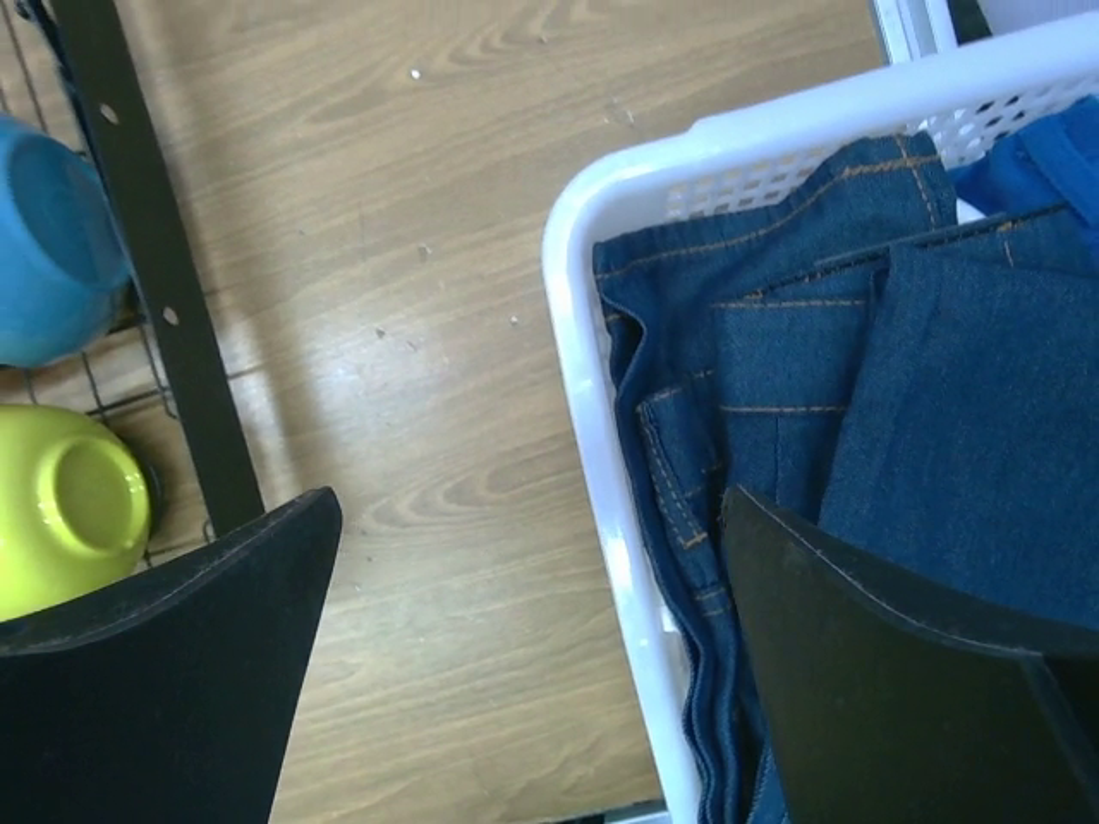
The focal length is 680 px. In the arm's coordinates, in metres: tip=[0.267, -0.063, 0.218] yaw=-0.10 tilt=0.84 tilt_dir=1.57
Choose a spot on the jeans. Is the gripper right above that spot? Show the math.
Jeans: at (704, 428)
Where the gripper would land: (584, 438)
Error right in the image ~ 0.051 m
Error up in the image ~ 0.010 m
Image right, in the arm's axes = (cos(yaw), sin(yaw)) = (cos(-0.10), sin(-0.10)) = (0.995, -0.100)
Image up, in the arm's axes = (-sin(yaw), cos(yaw)) = (0.100, 0.995)
Move = error right * image right + error up * image up = 0.051 * (0.995, -0.100) + 0.010 * (0.100, 0.995) = (0.052, 0.005) m
Target = tip + move = (0.267, -0.063) + (0.052, 0.005) = (0.319, -0.058) m
Length of the move = sqrt(0.052**2 + 0.005**2) = 0.052 m
Lined up (within 0.02 m)? 0.052 >= 0.02, so no
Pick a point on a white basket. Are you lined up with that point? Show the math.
White basket: at (739, 162)
Where the gripper would land: (584, 438)
Error right in the image ~ 0.062 m
Error up in the image ~ 0.105 m
Image right, in the arm's axes = (cos(yaw), sin(yaw)) = (cos(-0.10), sin(-0.10)) = (0.995, -0.100)
Image up, in the arm's axes = (-sin(yaw), cos(yaw)) = (0.100, 0.995)
Move = error right * image right + error up * image up = 0.062 * (0.995, -0.100) + 0.105 * (0.100, 0.995) = (0.072, 0.098) m
Target = tip + move = (0.267, -0.063) + (0.072, 0.098) = (0.339, 0.035) m
Length of the move = sqrt(0.072**2 + 0.098**2) = 0.122 m
Lined up (within 0.02 m)? 0.122 >= 0.02, so no
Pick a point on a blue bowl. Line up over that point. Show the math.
Blue bowl: at (62, 258)
Where the gripper would land: (584, 438)
Error right in the image ~ -0.217 m
Error up in the image ~ 0.083 m
Image right, in the arm's axes = (cos(yaw), sin(yaw)) = (cos(-0.10), sin(-0.10)) = (0.995, -0.100)
Image up, in the arm's axes = (-sin(yaw), cos(yaw)) = (0.100, 0.995)
Move = error right * image right + error up * image up = -0.217 * (0.995, -0.100) + 0.083 * (0.100, 0.995) = (-0.208, 0.104) m
Target = tip + move = (0.267, -0.063) + (-0.208, 0.104) = (0.059, 0.041) m
Length of the move = sqrt((-0.208)**2 + 0.104**2) = 0.233 m
Lined up to begin with (within 0.02 m)? 0.233 >= 0.02, so no
